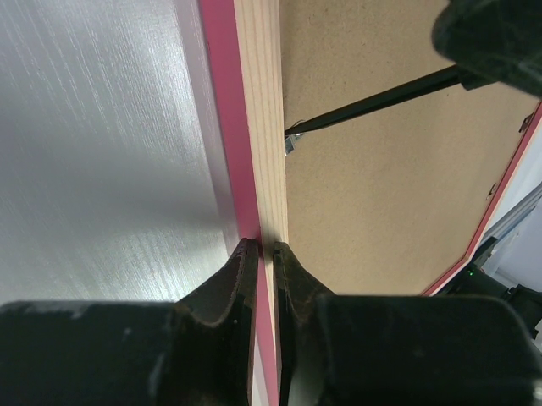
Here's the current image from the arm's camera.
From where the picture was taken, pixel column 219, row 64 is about 102 millimeters away.
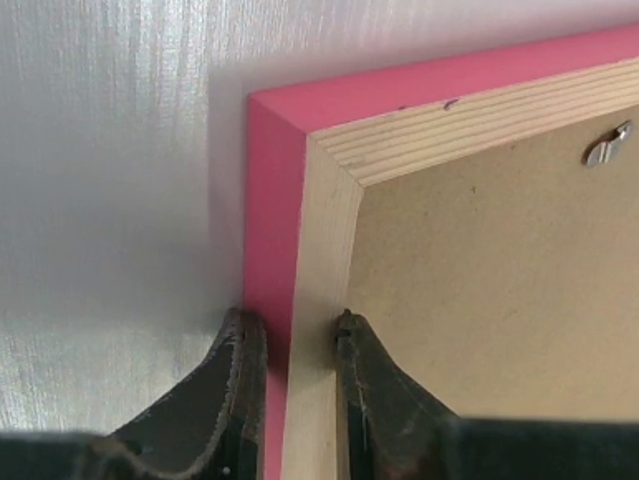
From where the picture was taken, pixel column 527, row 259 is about 201 millimeters away.
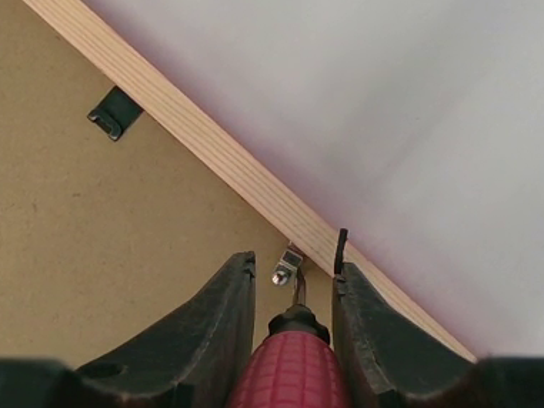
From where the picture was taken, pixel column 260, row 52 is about 224 millimeters away.
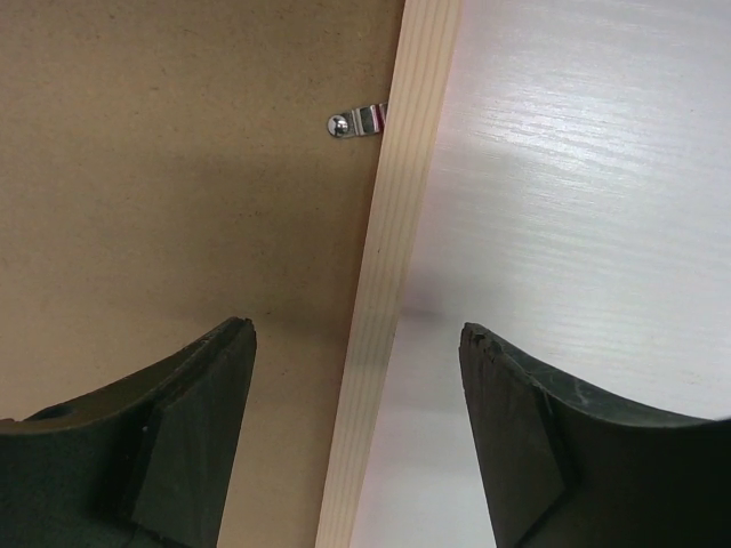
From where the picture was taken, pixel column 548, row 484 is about 81 millimeters away.
